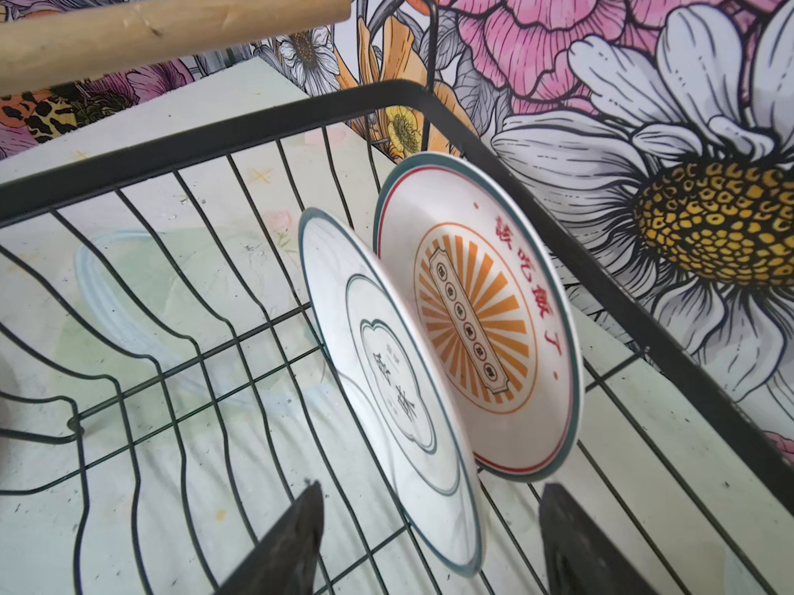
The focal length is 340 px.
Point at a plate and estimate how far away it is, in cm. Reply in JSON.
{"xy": [460, 251], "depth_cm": 18.2}
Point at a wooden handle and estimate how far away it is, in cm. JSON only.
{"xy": [30, 54], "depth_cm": 12.5}
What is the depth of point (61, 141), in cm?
38.4
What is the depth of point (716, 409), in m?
0.12
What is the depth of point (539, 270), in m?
0.13
